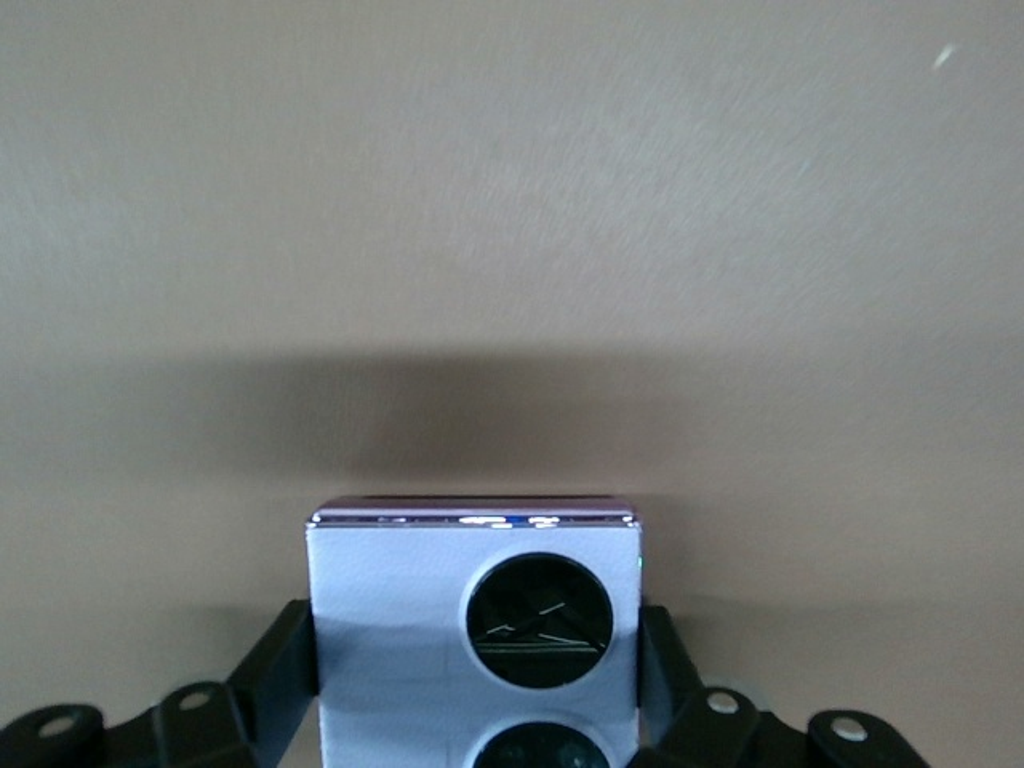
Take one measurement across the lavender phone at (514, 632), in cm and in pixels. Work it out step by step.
Physical size: about 7.0 cm
Endpoints: (316, 632), (636, 632)
Size in pixels = 636 - 316 = 320 px
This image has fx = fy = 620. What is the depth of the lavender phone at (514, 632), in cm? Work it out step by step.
Distance from the camera = focal length * physical size / size in pixels = 620 * 7.0 / 320 = 13.6 cm
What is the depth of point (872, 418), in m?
0.144
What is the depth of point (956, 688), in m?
0.153
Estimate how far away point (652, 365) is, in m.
0.144
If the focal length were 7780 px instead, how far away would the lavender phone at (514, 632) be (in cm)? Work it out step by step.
Distance from the camera = focal length * physical size / size in pixels = 7780 * 7.0 / 320 = 170.2 cm
